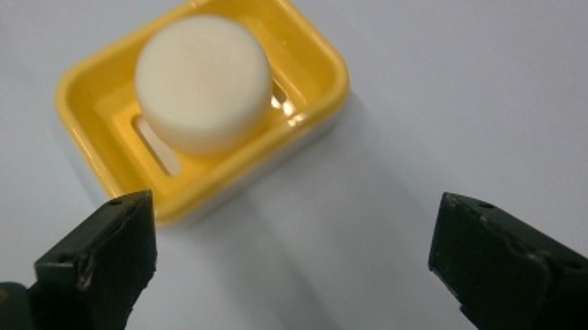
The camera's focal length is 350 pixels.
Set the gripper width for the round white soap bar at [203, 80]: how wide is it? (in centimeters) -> 6.0 cm
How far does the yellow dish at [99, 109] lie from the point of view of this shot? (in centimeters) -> 18.8 cm
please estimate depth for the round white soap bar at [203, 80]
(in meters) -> 0.157 m
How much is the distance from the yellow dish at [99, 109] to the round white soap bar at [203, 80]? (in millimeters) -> 68 mm
